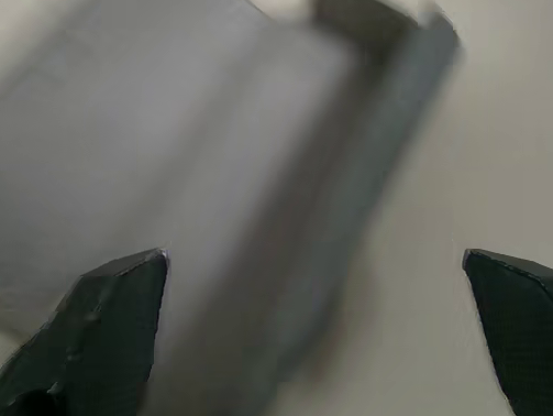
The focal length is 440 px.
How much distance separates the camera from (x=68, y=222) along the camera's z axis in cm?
13.8

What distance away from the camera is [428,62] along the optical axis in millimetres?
135

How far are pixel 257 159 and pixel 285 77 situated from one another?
0.035 metres

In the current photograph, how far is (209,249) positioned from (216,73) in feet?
0.224

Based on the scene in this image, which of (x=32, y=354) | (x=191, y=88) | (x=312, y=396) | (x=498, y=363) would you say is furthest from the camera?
(x=191, y=88)

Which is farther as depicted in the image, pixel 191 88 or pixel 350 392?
pixel 191 88

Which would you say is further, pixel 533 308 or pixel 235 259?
pixel 235 259

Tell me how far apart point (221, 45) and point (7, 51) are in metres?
0.079

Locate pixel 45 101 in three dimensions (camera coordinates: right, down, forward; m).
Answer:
(-0.081, -0.037, 0.153)

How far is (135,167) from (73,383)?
0.097 meters

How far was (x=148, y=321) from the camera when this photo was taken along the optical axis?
0.285 feet

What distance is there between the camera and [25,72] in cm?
15.8

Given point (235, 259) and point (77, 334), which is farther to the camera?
point (235, 259)

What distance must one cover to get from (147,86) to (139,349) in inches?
4.25

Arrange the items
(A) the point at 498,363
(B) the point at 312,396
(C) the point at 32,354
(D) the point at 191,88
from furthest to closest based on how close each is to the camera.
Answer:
(D) the point at 191,88, (B) the point at 312,396, (A) the point at 498,363, (C) the point at 32,354

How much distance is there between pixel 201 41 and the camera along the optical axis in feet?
0.551

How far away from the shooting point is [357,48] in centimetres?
16.6

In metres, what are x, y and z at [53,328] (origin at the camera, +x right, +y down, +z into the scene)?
(-0.034, 0.018, 0.065)

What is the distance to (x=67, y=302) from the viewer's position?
0.231ft

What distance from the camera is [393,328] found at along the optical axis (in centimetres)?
12.2

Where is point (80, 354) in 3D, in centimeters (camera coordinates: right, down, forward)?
(-2.8, 2.1, 6.1)

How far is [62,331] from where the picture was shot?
0.064 meters

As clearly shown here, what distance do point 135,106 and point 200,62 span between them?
3.0cm
